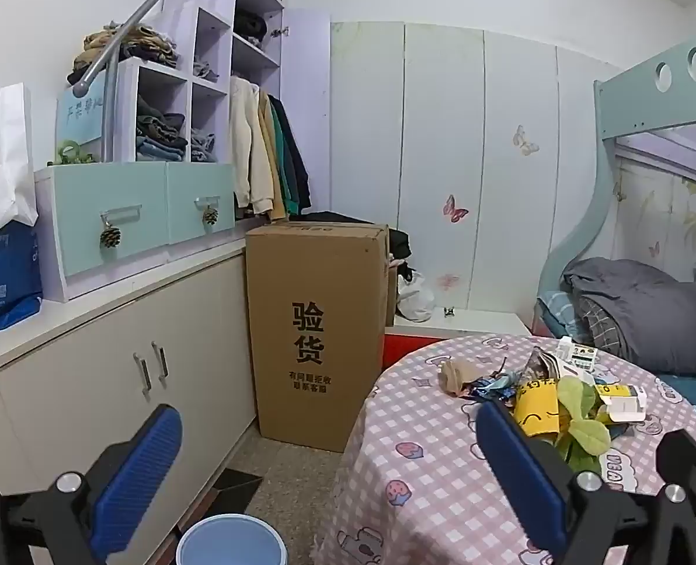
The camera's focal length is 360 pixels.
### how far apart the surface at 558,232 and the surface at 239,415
5.5 feet

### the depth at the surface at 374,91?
5.2 feet

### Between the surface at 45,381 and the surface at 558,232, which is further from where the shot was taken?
the surface at 558,232

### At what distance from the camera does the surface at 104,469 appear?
0.2 feet

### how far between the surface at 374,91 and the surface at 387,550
5.8 feet

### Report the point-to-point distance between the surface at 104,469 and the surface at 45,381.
2.0 feet

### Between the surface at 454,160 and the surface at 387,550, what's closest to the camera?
the surface at 387,550

